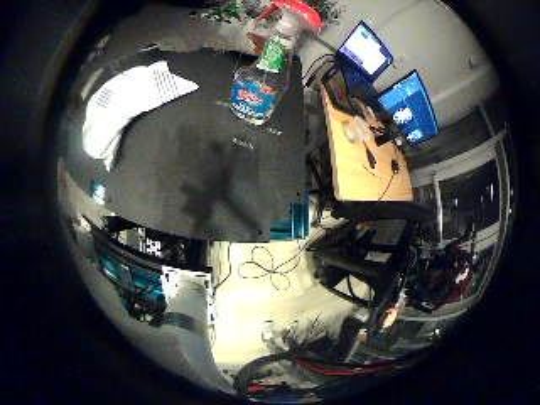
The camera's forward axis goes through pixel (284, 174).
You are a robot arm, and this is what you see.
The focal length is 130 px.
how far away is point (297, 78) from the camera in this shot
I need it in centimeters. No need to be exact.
47 centimeters
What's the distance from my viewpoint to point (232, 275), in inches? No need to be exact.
31 inches
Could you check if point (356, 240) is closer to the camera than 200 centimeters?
Yes
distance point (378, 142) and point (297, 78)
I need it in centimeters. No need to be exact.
61 centimeters
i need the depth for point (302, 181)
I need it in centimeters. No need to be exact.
34 centimeters
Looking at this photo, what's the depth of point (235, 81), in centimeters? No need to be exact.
21 centimeters
